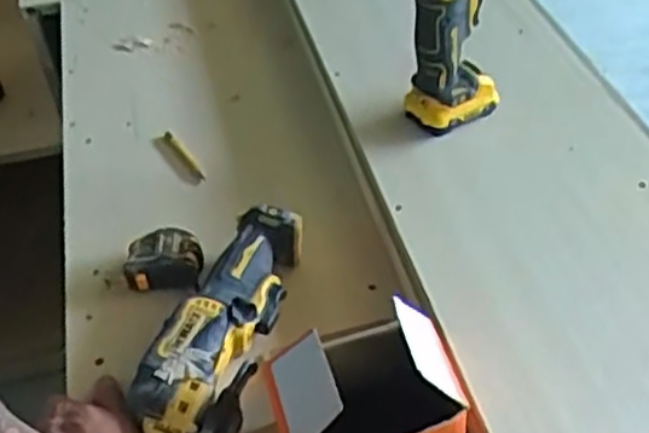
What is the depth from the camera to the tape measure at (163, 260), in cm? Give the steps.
Edges: (122, 266), (204, 265)
Actual size across the view: about 7.6 cm
Apparent size = sqrt((204 - 122)^2 + (266 - 265)^2) = 82 px
Focal length: about 850 px
Depth = focal length * actual size / apparent size = 850 * 7.6 / 82 = 78.8 cm
